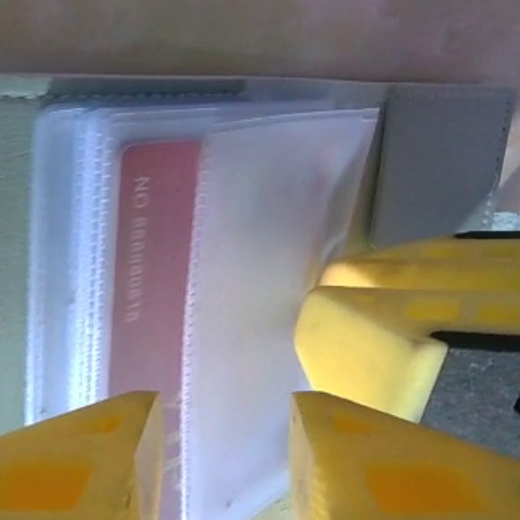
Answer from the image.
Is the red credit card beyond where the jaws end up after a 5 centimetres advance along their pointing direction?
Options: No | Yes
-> No
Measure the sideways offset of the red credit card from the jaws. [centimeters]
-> Left: 1.3 centimetres.
